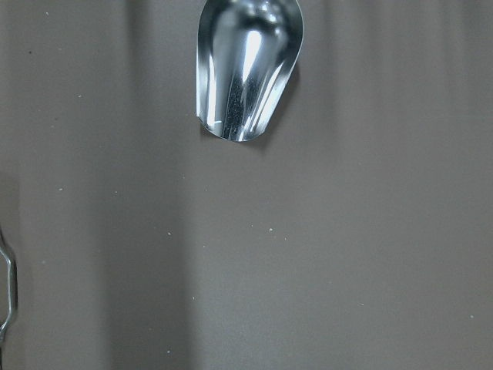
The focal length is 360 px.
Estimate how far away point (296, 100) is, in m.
0.36
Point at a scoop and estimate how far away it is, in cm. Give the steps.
Pixel: (250, 38)
Edge pixels: (196, 70), (291, 70)
Size in pixels = 291 - 196 = 95 px
Real size ≈ 8.9 cm
Distance = focal length * real size / size in pixels = 360 * 8.9 / 95 = 33.7 cm
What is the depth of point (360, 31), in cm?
36.3
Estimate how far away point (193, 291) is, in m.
0.36
